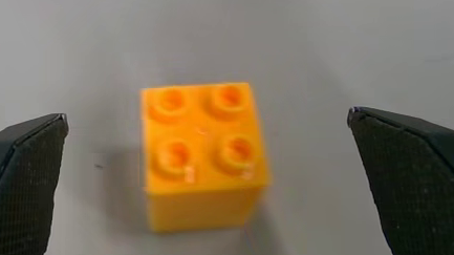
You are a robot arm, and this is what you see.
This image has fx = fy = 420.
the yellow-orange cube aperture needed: 3.2 centimeters.
